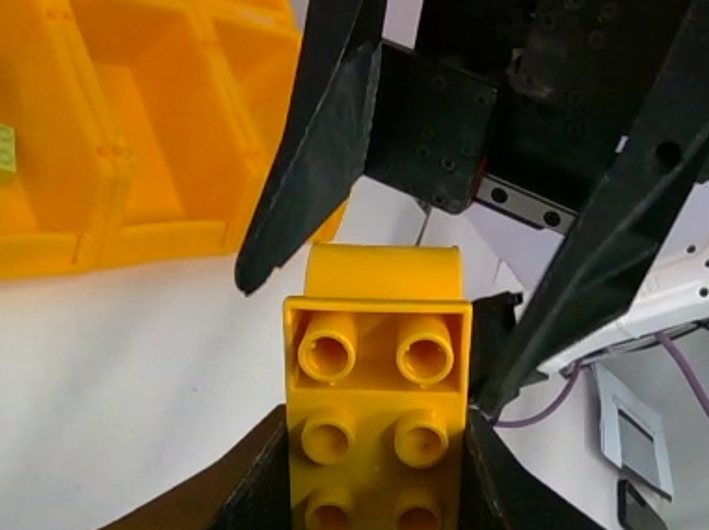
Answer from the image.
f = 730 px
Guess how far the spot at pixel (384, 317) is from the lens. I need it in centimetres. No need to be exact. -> 13 cm
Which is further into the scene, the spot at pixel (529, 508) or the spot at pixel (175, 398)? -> the spot at pixel (175, 398)
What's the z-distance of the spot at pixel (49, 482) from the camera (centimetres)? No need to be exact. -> 42 cm
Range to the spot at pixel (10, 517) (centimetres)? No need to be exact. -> 40 cm
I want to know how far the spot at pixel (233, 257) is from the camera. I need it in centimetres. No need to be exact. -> 60 cm
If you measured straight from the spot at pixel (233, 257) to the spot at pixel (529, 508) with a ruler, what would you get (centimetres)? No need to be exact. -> 53 cm
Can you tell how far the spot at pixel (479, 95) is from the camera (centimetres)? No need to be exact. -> 23 cm
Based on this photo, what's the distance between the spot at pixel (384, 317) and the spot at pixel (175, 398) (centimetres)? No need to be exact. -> 41 cm
